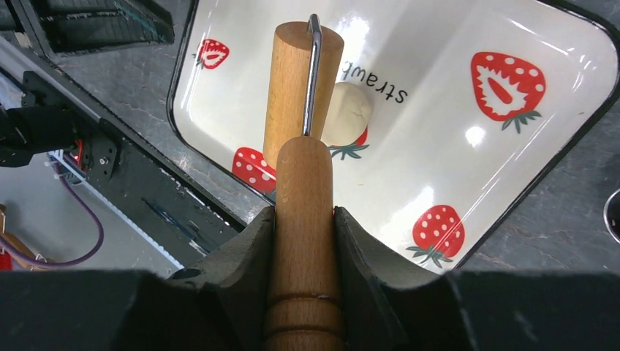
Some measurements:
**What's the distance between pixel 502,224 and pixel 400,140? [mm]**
117 millimeters

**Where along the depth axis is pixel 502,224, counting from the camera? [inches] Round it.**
11 inches

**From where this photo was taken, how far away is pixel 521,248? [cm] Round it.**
28 centimeters

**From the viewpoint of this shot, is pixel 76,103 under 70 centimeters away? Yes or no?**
yes

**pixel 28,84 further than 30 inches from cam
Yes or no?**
no

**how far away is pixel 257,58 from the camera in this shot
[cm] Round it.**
32 centimeters

